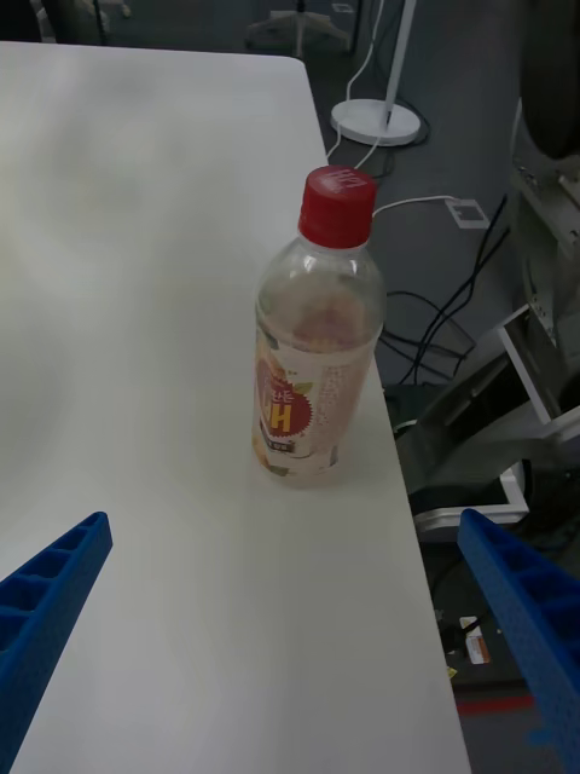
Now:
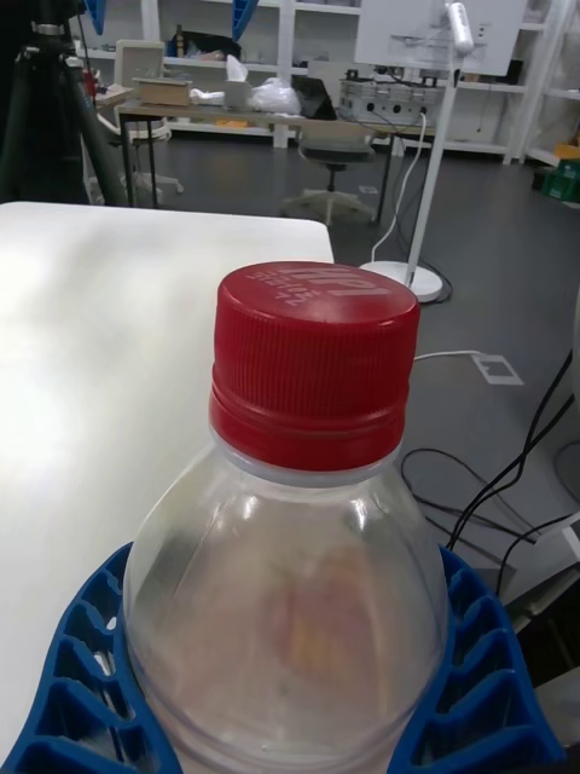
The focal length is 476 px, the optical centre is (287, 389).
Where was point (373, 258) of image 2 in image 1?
[349, 95]
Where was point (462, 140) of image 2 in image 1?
out of view
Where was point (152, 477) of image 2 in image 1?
[188, 288]
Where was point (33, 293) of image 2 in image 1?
[40, 144]
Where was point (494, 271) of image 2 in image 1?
[475, 107]
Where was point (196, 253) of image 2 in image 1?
[181, 98]
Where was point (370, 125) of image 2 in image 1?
out of view
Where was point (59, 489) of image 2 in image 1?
[121, 299]
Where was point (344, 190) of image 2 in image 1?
[316, 11]
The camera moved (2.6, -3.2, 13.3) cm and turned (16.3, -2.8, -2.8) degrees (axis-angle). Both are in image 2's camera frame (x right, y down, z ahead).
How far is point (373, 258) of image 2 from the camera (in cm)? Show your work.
Same point in image 1: (349, 95)
Lens distortion: small
With the camera's turn undone = (349, 95) rotated by (-16.3, 2.8, 2.8) degrees = (374, 260)
Disparity in y = 260 - 258 = 2 px, too small to triangulate
Depth by eye ~ 289.5 cm
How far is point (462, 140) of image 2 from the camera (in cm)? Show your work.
Same point in image 1: out of view, so can't triangulate
Depth by eye ~ 546.5 cm
